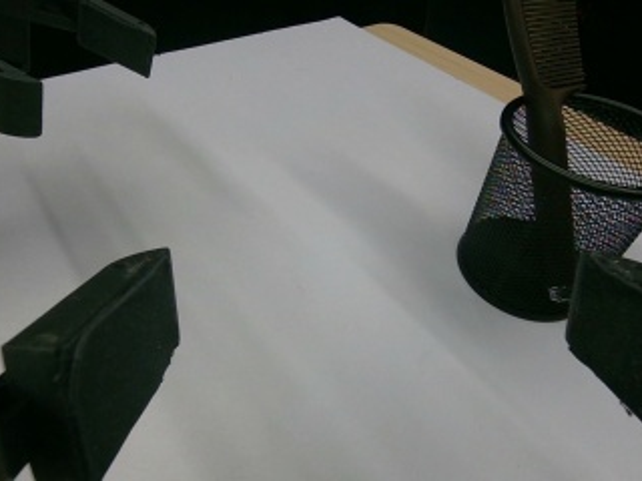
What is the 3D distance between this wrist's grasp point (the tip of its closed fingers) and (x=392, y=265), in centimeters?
16.2

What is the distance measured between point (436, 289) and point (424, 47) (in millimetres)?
401

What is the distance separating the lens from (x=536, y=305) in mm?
239

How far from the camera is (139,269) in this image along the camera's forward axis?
0.074 metres

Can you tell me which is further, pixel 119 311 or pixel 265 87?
pixel 265 87

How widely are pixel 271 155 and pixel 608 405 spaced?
0.272 m

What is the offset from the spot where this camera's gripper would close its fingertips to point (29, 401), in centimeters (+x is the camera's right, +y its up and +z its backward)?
(-4.9, -1.4, 5.6)

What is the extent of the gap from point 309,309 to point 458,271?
97 millimetres

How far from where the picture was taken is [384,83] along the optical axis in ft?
1.454

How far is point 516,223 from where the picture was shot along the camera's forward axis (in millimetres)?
217

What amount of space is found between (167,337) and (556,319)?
232mm

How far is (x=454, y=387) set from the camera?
215 millimetres

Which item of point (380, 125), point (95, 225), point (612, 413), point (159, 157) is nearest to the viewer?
point (612, 413)

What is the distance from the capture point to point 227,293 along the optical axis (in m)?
0.250

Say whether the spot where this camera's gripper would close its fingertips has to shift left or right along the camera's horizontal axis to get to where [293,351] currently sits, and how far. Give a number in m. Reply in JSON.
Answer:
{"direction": "left", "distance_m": 0.026}

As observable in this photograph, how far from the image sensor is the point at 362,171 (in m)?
0.337

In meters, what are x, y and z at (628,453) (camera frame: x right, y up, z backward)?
(0.141, -0.098, -0.195)

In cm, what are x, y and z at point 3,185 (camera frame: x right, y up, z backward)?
(-22.1, 3.8, -30.7)

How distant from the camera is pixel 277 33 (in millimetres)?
522

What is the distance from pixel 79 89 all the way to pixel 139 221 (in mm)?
200

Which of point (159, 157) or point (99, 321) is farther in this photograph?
point (159, 157)

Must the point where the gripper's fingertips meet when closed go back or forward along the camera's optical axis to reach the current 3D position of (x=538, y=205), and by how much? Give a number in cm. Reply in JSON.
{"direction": "forward", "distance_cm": 8.9}

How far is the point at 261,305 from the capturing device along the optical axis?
9.65 inches

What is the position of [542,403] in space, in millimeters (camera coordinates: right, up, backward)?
(109, -80, -210)

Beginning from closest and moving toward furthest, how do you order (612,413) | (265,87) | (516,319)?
1. (612,413)
2. (516,319)
3. (265,87)

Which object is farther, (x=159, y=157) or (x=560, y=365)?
(x=159, y=157)

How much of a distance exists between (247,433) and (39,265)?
0.164 metres
